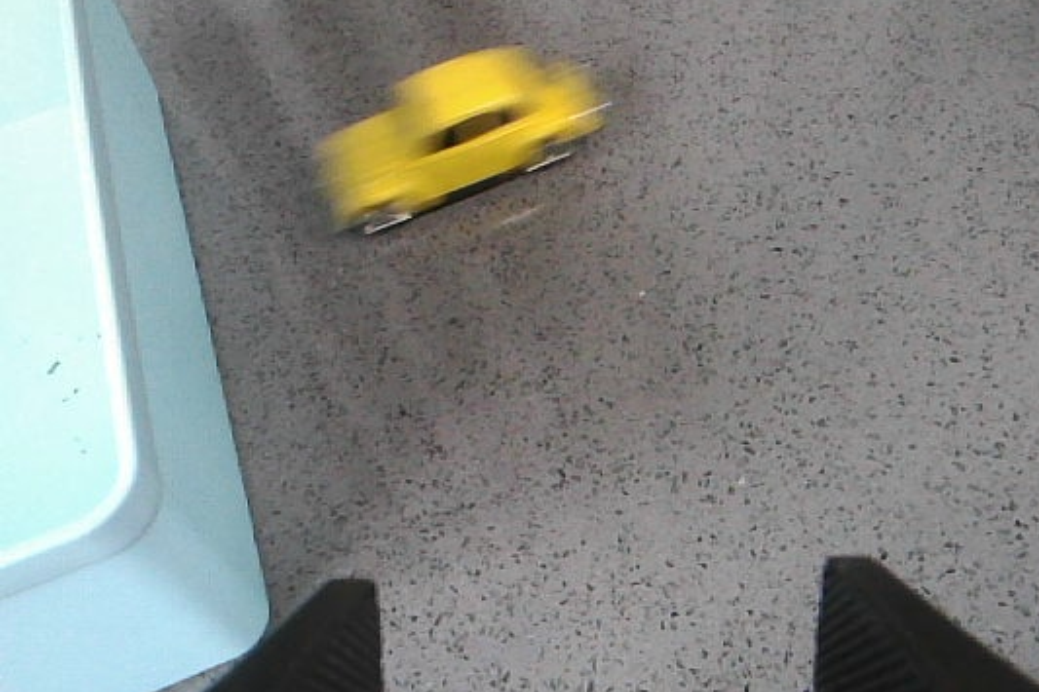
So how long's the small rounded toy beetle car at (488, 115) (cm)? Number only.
12.4
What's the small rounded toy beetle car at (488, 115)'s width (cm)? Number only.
4.9
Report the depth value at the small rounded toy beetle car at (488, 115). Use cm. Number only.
36.9
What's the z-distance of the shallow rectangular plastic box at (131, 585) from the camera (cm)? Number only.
23.2
